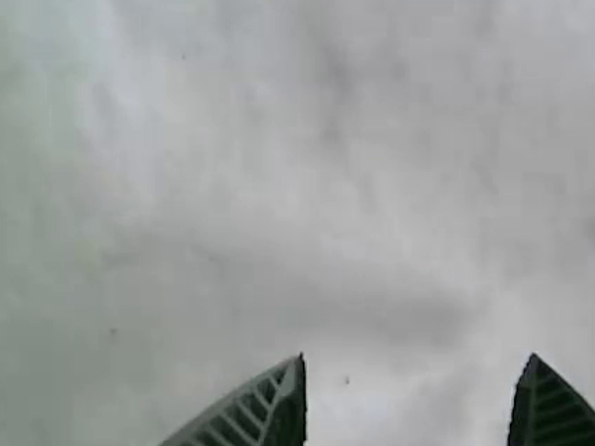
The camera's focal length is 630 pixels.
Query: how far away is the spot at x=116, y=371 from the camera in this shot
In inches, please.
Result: 5.2
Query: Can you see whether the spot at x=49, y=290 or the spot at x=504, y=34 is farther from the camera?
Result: spot at x=49, y=290
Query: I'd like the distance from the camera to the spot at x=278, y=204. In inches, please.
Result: 4.7
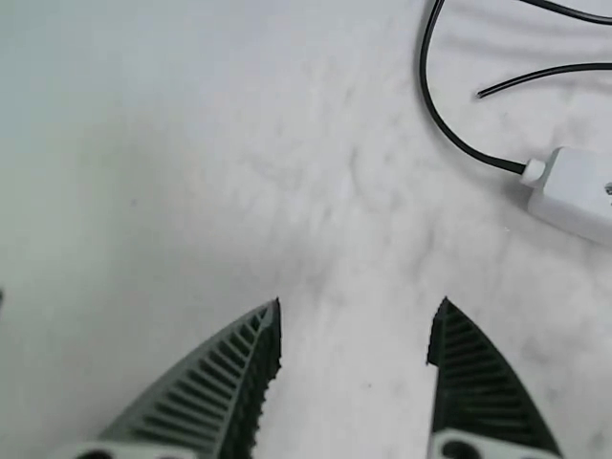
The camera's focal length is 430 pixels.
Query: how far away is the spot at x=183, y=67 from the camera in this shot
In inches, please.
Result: 7.8
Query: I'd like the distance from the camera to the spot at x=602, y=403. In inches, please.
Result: 6.0
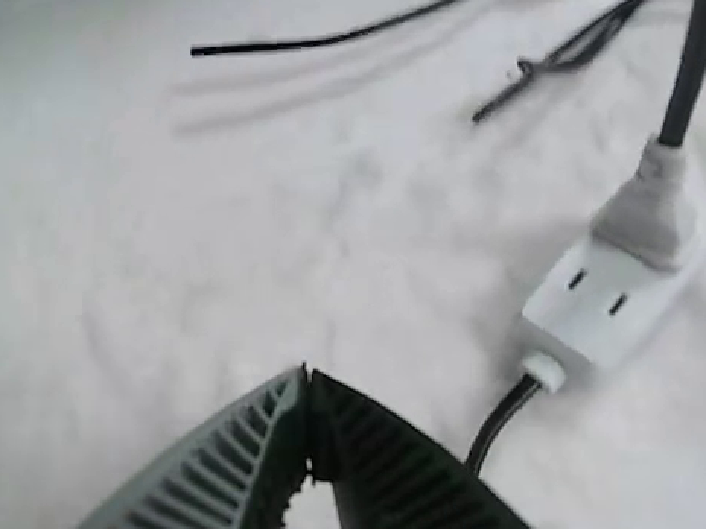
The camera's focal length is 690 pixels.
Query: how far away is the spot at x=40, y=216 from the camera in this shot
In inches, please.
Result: 8.2
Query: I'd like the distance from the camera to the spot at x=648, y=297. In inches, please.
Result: 6.4
